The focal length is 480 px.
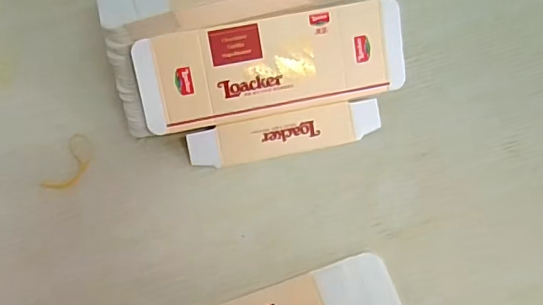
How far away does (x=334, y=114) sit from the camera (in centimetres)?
36.4

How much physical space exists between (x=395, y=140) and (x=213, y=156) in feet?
0.452

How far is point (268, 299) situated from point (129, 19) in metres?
0.205

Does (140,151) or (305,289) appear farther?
(140,151)

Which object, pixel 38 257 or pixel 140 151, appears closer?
pixel 38 257

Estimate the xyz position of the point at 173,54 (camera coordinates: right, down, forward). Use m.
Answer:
(-0.068, -0.068, 0.329)

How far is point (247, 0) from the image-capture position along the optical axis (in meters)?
0.330

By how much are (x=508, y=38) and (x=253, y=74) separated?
22.8 cm

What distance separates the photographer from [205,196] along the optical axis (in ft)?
1.135

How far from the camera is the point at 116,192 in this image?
343mm

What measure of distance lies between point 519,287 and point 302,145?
0.567ft

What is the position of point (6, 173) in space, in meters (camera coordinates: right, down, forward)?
(-0.192, 0.015, 0.344)

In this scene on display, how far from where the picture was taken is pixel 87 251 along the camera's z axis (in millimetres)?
324

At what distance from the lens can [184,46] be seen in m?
0.330

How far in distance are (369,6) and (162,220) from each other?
0.214 metres

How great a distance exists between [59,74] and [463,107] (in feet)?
1.052

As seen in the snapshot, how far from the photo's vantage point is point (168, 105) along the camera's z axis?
338 mm

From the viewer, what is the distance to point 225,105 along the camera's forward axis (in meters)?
0.348

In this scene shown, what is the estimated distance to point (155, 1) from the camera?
0.320 metres

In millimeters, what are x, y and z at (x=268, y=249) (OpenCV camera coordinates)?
(-2, 65, 332)
